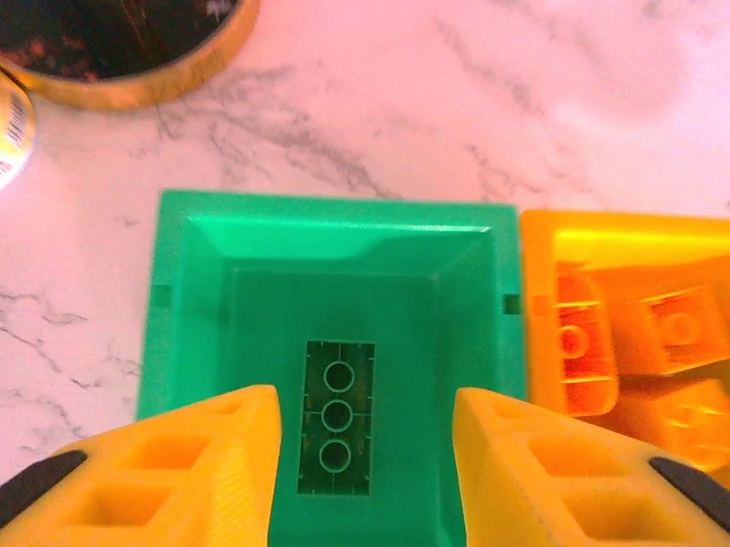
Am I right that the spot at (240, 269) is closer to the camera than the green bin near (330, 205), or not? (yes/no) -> no
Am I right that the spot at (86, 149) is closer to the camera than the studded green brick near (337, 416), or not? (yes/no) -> no
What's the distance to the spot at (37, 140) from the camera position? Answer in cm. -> 22.3 cm
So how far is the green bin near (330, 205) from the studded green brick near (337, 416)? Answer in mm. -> 91 mm
